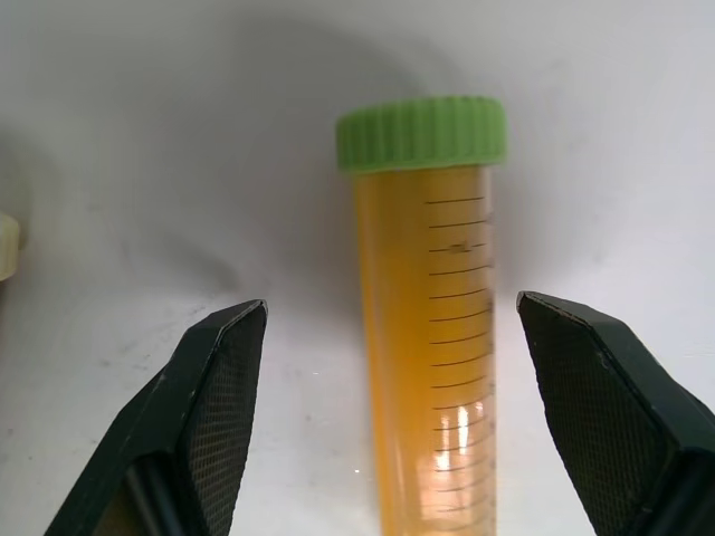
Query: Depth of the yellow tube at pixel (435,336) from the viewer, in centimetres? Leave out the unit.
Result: 9.0
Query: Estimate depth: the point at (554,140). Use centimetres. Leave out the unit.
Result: 10.3
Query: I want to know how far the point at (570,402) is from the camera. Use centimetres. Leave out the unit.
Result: 7.9
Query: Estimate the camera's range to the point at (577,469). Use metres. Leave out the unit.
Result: 0.077
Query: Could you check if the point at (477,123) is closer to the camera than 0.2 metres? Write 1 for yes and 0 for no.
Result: 1
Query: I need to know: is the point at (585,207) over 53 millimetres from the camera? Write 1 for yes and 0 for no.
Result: 1
